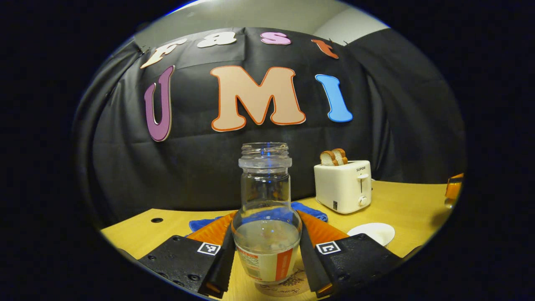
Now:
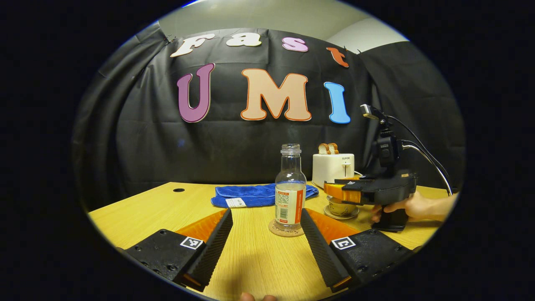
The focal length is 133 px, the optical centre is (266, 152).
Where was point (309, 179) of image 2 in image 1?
[311, 196]
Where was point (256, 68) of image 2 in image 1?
[229, 65]
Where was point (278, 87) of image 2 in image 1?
[258, 84]
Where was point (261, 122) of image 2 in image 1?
[241, 132]
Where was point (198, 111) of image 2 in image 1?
[162, 127]
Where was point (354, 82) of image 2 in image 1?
[348, 74]
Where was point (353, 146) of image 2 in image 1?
[360, 148]
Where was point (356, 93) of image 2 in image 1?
[353, 85]
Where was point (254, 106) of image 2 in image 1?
[228, 112]
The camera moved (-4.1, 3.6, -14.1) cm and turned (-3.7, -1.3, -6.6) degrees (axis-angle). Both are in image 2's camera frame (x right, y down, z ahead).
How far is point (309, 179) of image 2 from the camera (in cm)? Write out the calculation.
Same point in image 1: (311, 196)
Lens distortion: too large to triangulate
Depth: about 64.4 cm
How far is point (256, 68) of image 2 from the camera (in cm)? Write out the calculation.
Same point in image 1: (229, 65)
Lens distortion: too large to triangulate
Depth: about 53.4 cm
